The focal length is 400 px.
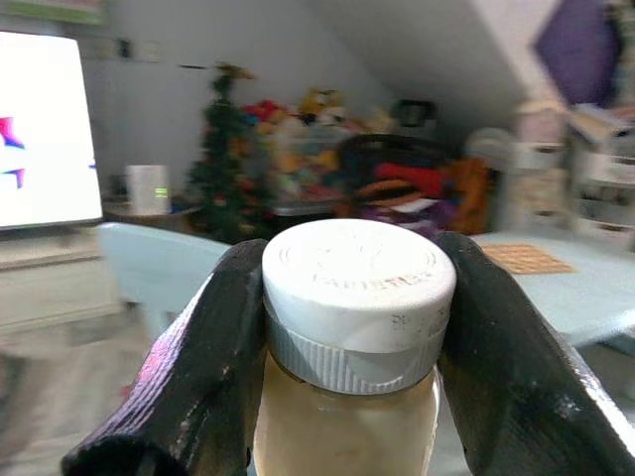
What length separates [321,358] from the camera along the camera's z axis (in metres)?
0.067

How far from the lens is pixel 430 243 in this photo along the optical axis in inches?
3.26

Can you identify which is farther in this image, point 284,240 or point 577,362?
point 284,240

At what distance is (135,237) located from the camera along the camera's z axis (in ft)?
2.681

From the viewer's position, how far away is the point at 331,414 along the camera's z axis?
0.073m

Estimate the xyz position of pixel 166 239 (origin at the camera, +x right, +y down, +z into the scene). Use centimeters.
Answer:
(-30.1, 1.0, 79.3)

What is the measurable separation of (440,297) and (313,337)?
22mm

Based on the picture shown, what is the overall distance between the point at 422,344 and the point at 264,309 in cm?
2.8

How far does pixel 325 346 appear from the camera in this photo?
0.214 ft

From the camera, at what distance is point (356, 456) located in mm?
77

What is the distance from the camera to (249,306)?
2.65 inches

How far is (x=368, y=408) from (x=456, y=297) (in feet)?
0.086

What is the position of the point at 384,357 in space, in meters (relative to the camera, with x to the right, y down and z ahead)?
(0.011, 0.020, 0.066)

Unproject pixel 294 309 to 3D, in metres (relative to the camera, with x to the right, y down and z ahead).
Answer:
(-0.004, 0.012, 0.066)

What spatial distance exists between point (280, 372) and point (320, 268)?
0.021 m

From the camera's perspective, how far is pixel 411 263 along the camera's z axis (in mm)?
75

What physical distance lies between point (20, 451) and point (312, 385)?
1.204m

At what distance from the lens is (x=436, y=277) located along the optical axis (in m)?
0.071
